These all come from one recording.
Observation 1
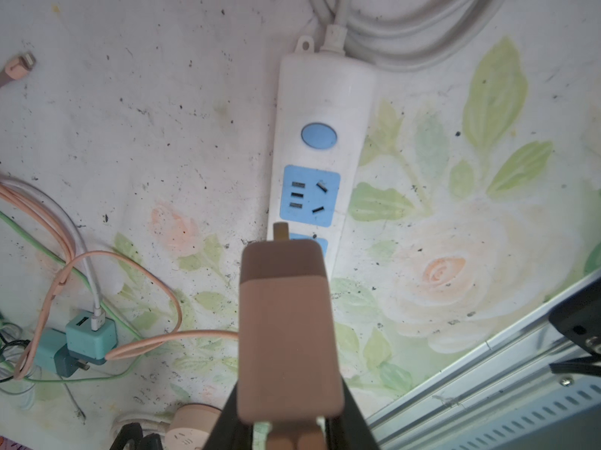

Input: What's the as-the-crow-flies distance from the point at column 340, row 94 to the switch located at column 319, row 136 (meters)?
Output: ~0.022m.
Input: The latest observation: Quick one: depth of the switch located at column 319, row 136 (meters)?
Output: ~0.143m.
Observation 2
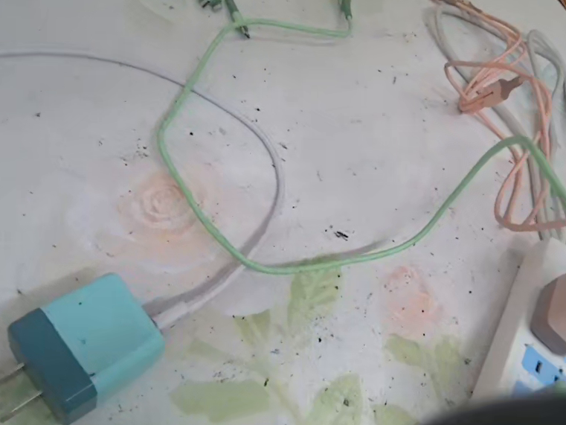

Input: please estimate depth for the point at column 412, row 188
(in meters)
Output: ~0.352m.
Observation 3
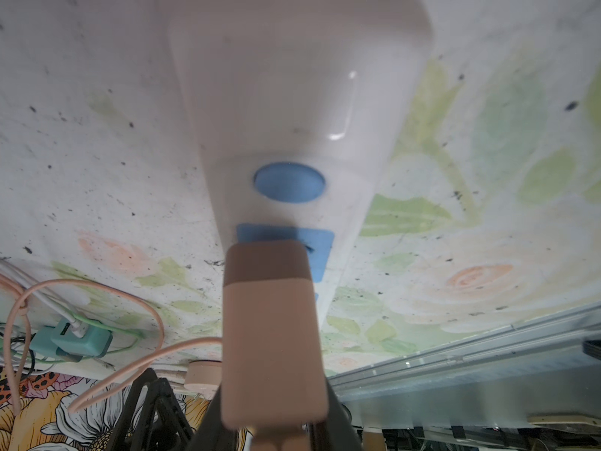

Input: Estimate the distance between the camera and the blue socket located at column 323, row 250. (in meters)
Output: ~0.092m.
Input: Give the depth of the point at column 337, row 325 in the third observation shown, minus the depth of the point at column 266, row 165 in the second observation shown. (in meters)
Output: -0.101m.
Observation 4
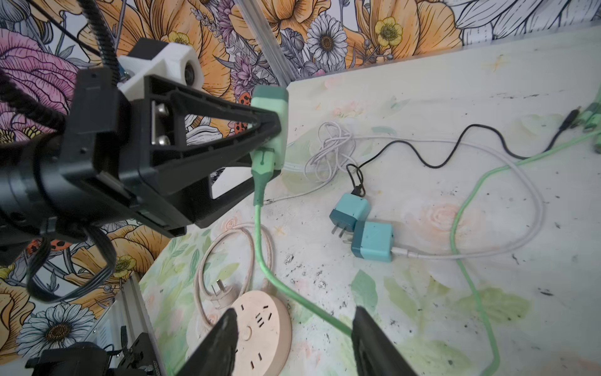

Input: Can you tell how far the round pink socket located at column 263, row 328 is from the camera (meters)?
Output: ~0.262m.
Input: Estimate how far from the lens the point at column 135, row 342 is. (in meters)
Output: ~0.398m.
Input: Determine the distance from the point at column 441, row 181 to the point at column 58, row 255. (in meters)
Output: ~0.742m.
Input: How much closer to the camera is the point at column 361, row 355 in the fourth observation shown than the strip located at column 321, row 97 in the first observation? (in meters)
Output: 0.056m.
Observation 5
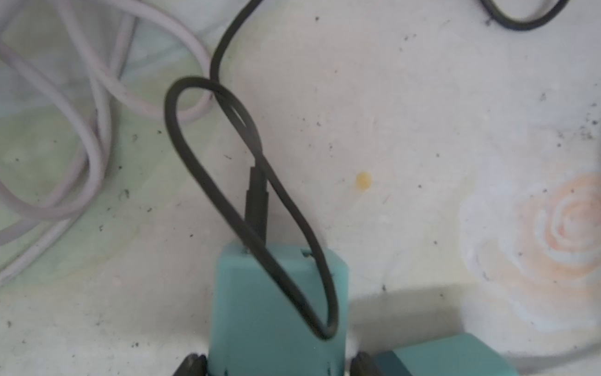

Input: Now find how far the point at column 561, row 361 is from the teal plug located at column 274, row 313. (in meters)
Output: ~0.124m.
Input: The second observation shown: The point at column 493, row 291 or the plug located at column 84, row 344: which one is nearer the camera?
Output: The plug located at column 84, row 344.
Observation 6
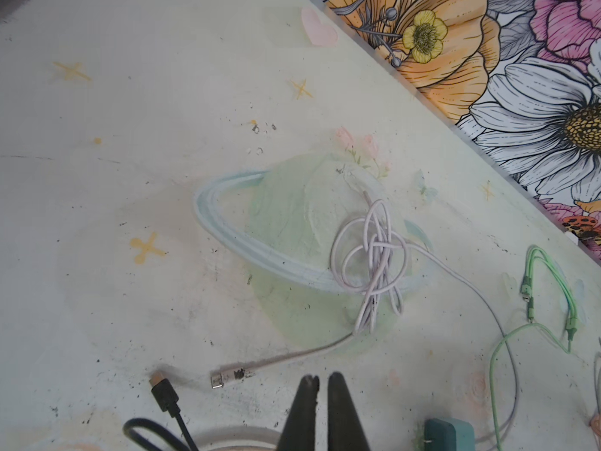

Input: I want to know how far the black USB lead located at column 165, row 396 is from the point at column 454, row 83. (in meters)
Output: ~0.496m.
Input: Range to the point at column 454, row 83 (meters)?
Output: ~0.419m.
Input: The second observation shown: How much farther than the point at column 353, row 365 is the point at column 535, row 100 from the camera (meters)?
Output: ~0.201m.
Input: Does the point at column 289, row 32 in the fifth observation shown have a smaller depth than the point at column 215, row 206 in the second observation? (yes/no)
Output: Yes.
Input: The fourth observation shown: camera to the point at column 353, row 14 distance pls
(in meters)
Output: ~0.482m.
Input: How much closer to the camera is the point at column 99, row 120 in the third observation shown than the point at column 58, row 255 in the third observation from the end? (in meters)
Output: 0.367m.
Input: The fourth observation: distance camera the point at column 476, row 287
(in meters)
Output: ~0.205m.
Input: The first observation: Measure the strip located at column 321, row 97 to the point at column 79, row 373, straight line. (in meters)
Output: ~0.448m.
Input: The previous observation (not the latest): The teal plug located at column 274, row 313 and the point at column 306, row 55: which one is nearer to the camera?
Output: The teal plug located at column 274, row 313.
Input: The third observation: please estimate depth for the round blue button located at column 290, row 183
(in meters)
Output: ~0.069m.
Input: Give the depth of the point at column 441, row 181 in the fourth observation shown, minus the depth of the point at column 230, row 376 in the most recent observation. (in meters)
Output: 0.057m.
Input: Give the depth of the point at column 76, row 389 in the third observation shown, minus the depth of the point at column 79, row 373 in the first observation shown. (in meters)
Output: 0.243m.
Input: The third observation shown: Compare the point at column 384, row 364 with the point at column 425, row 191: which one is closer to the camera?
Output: The point at column 425, row 191.
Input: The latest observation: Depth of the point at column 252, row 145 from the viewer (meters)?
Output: ~0.279m.
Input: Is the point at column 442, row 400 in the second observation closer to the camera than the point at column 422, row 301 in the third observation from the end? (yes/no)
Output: No.
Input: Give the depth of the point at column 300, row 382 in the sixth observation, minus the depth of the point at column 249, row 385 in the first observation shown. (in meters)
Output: 0.175m.
